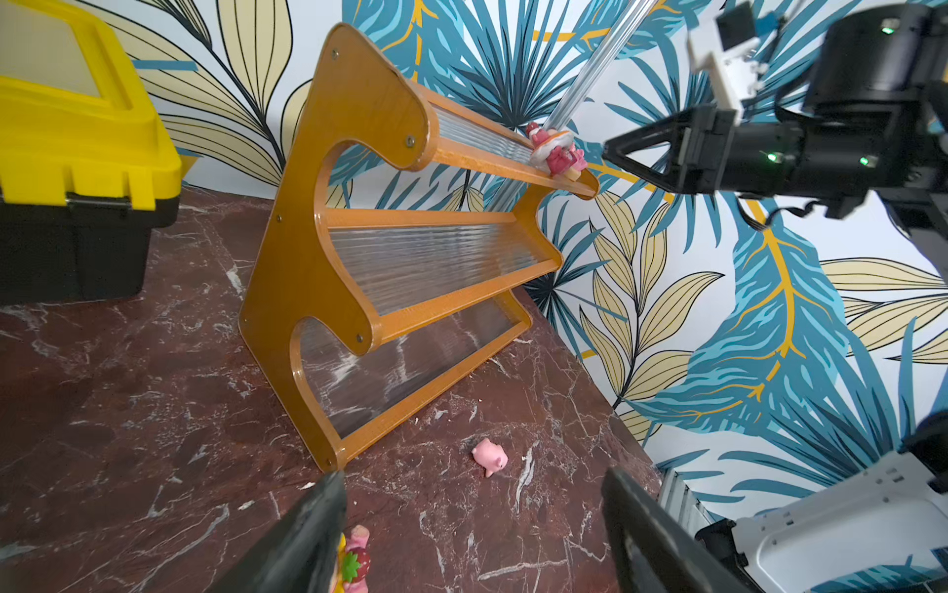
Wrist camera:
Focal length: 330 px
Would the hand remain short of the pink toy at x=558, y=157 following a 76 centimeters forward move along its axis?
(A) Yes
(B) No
(B)
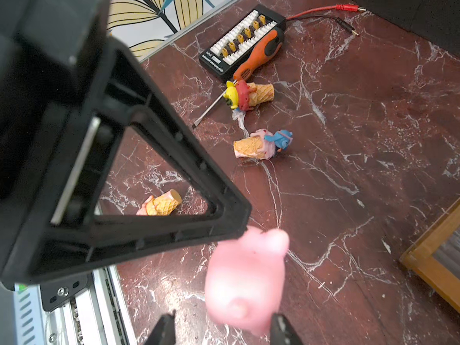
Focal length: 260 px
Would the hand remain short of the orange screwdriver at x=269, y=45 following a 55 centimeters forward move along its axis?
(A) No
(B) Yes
(A)
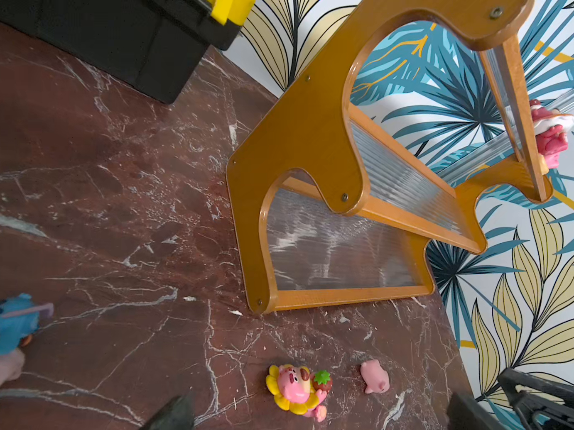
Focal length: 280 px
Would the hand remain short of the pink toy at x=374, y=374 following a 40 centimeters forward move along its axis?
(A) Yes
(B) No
(B)
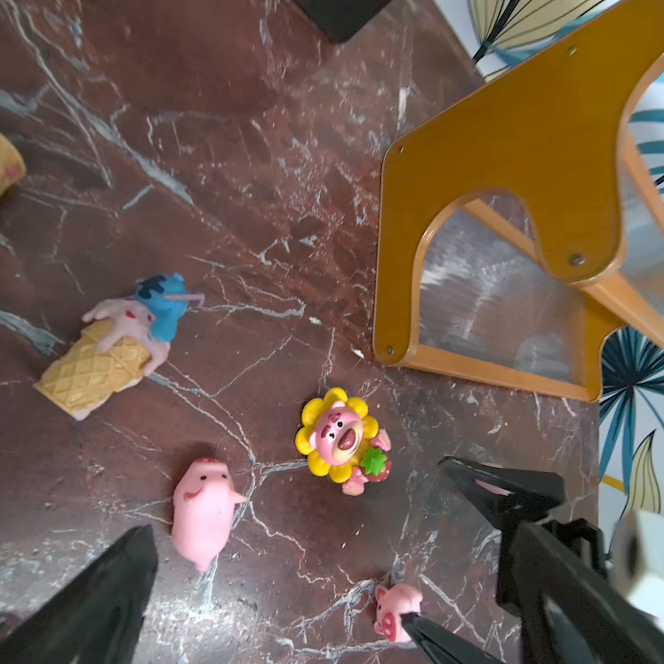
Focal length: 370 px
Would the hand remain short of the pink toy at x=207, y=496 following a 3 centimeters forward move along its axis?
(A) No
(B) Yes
(B)
